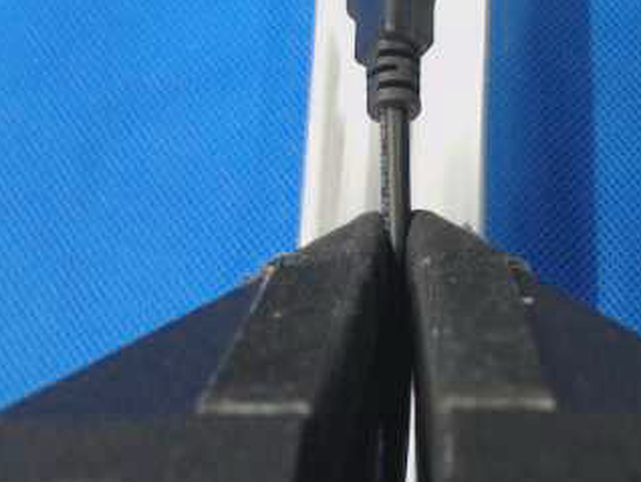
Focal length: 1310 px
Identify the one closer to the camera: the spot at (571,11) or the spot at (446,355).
Pretty sure it's the spot at (446,355).
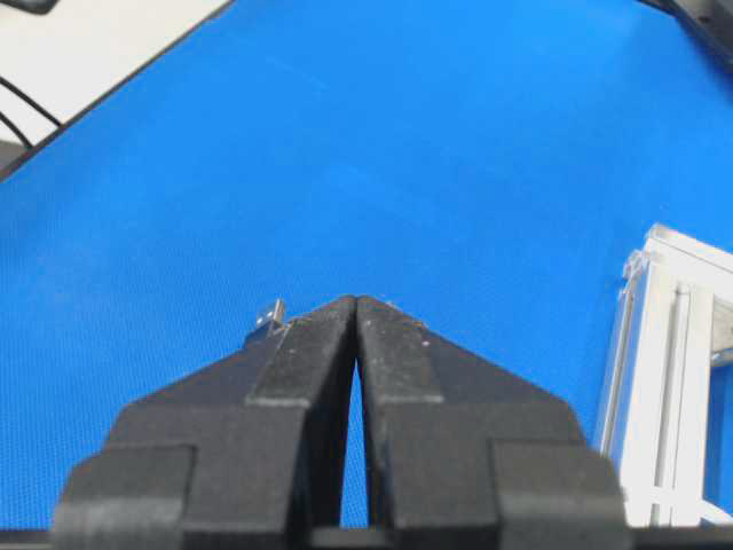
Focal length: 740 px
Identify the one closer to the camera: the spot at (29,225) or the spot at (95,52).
Pretty sure it's the spot at (29,225).
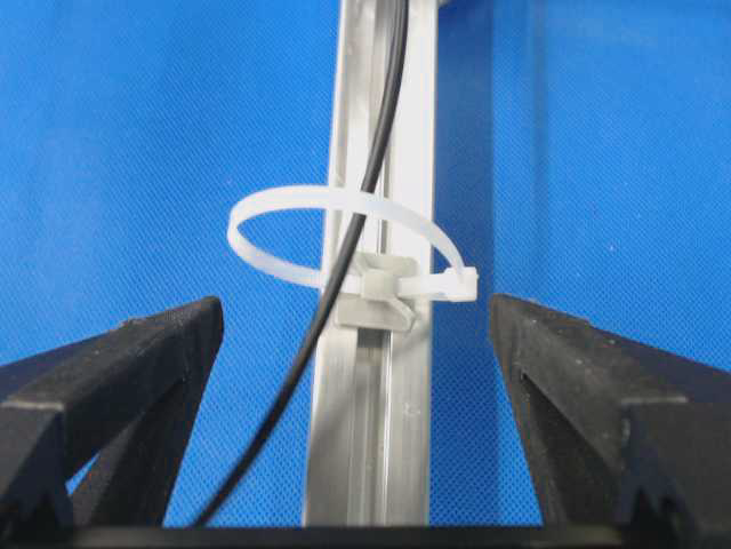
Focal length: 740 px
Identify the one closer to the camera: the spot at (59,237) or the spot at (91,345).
Pretty sure it's the spot at (91,345).
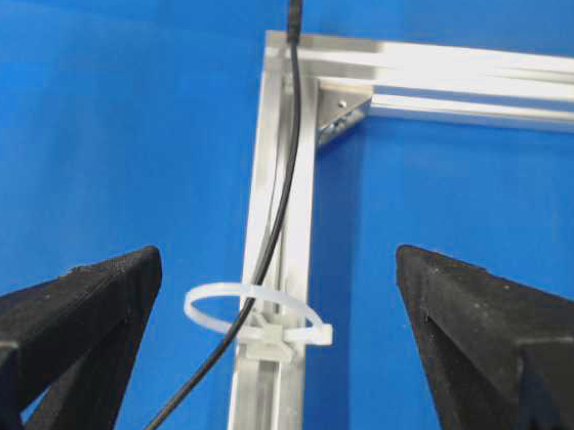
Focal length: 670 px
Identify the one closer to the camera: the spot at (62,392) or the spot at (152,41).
Pretty sure it's the spot at (62,392).
